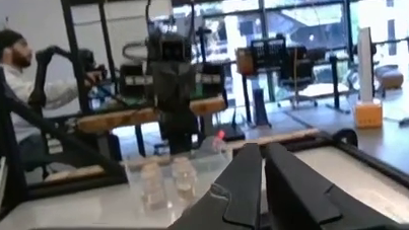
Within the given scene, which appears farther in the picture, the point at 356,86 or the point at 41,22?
the point at 356,86

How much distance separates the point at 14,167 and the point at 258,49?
10.516 feet

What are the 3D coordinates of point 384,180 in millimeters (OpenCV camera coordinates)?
(324, 119, 563)

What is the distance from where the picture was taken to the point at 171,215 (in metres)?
0.57

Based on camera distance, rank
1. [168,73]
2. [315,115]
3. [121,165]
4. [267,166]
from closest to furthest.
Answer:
1. [267,166]
2. [168,73]
3. [121,165]
4. [315,115]

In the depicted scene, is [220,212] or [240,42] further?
[240,42]

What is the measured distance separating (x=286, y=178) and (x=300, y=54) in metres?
3.82

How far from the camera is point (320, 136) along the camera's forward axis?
32.00 inches

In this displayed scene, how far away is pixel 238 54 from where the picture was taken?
3.64 metres

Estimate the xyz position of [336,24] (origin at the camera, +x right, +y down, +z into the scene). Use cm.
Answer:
(166.8, -115.4, 398.6)

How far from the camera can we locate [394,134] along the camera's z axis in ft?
10.21

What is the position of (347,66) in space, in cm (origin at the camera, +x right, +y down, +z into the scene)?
(183.4, -62.4, 404.6)

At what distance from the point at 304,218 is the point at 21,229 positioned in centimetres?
67.1

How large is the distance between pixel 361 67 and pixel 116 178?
11.406ft

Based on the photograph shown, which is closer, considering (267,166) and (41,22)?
(267,166)

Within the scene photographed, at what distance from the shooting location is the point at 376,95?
13.078ft

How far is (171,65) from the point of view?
560mm

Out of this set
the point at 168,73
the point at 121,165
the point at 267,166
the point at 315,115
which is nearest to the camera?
the point at 267,166

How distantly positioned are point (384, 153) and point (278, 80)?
1.44 m

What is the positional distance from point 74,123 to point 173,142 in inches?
41.91

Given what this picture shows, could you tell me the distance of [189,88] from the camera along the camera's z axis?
581mm

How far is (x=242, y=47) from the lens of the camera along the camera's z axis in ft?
11.94

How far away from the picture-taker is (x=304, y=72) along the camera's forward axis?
12.144 feet
